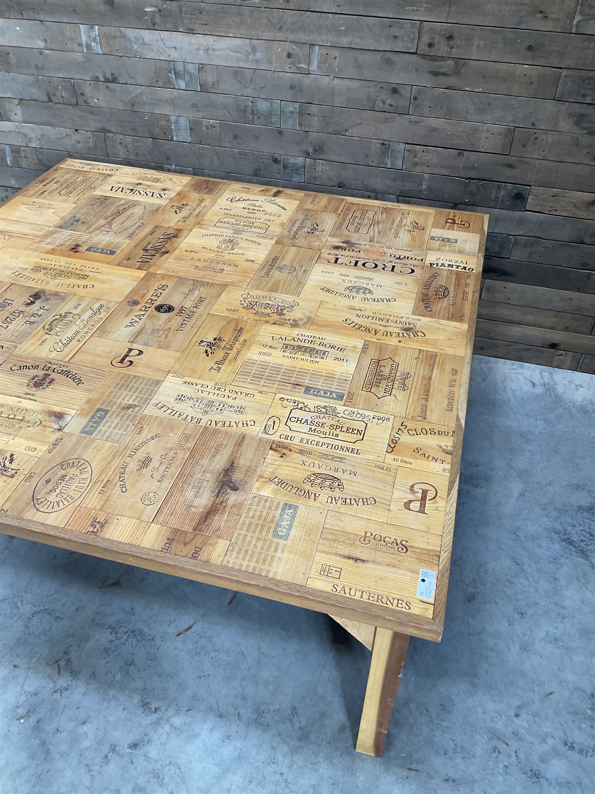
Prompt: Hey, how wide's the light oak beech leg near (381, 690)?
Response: 0.09 meters

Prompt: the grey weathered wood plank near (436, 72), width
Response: 0.13 meters

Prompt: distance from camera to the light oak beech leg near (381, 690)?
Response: 3.00 meters

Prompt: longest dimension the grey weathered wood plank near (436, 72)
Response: 1.12 meters

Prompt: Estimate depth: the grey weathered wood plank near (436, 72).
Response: 4.22 meters

